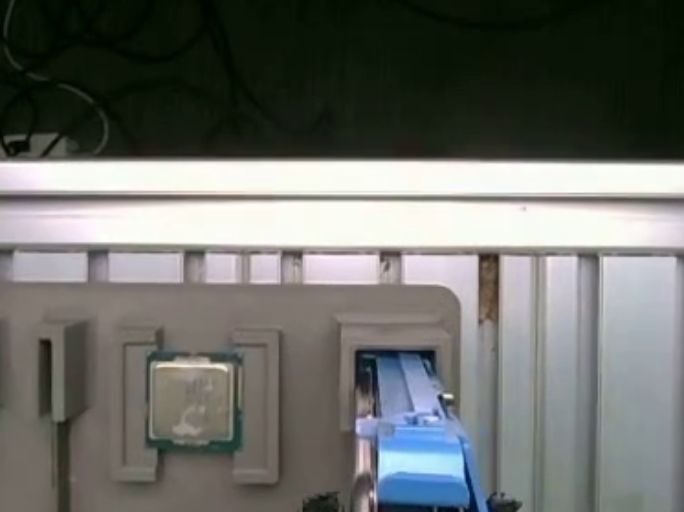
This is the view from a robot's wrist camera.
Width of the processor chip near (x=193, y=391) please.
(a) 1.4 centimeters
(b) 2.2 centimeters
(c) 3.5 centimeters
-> c
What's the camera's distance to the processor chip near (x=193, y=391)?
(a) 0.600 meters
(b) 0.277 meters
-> b
